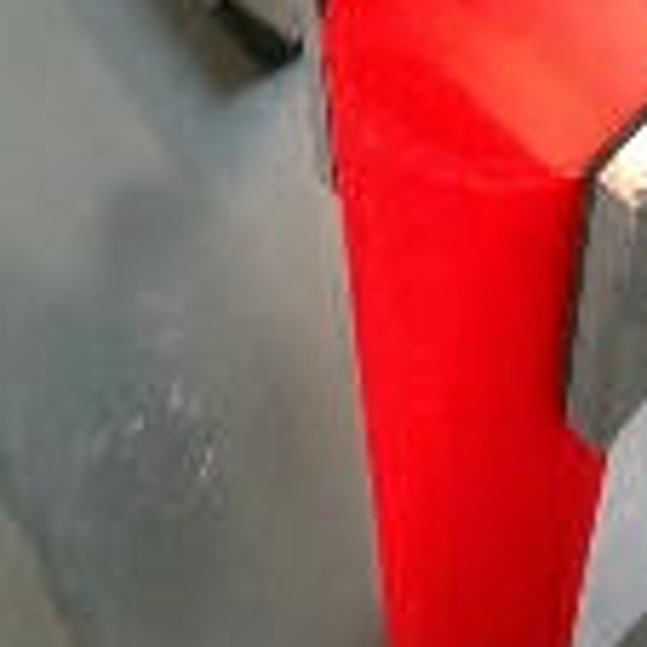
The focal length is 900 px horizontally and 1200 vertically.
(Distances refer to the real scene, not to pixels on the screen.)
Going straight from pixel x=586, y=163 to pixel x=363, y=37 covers 3.4 cm.
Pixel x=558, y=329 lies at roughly 13.0 cm from the camera.
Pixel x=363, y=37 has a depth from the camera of 12.6 cm.
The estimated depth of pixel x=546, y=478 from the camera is 15.2 cm.
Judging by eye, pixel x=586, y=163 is 11.3 cm from the camera.
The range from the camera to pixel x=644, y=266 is 10.8 cm.
